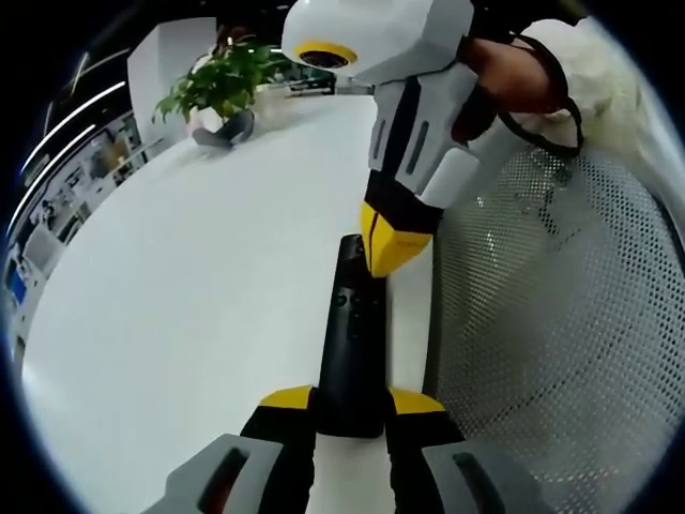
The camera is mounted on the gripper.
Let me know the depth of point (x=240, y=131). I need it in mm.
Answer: About 454mm.
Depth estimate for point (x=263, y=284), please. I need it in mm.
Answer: About 176mm.
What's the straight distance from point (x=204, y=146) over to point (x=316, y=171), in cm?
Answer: About 34.0cm.
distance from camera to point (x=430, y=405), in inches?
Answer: About 3.2in.
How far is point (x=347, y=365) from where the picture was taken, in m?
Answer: About 0.125m.
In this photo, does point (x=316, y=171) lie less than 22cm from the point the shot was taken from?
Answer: Nope.
